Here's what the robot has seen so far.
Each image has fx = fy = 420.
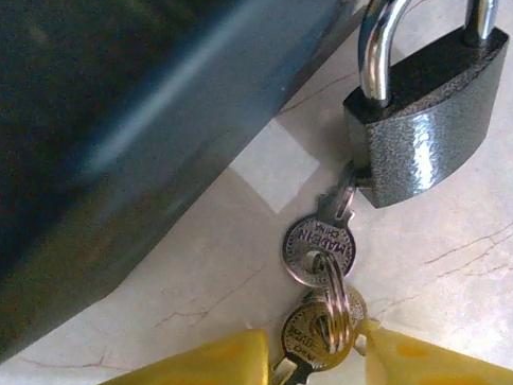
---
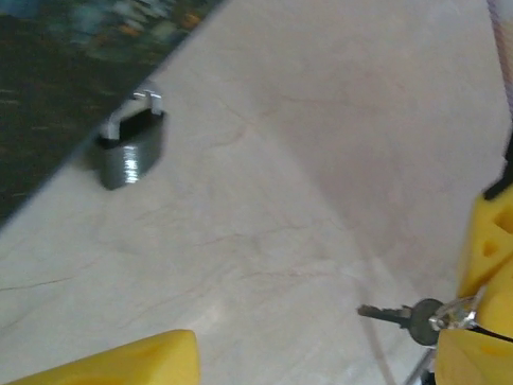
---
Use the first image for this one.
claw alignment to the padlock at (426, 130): Right by 1 inch and up by 2 inches
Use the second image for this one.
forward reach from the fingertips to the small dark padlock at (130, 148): 4 inches
